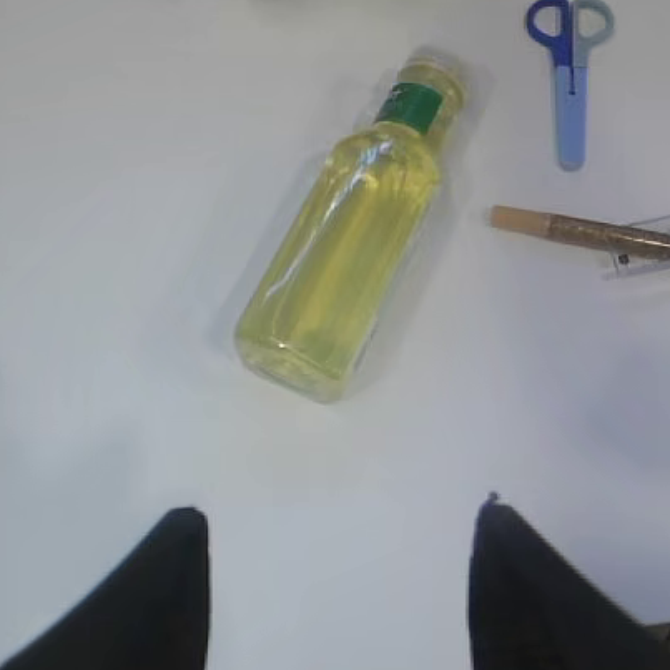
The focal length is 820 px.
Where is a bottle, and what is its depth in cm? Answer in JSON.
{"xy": [305, 328], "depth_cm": 38.6}
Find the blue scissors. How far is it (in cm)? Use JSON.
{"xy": [571, 49], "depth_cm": 50.3}
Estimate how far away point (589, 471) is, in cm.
42.3
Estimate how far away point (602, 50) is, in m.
0.51
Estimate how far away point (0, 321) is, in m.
0.45
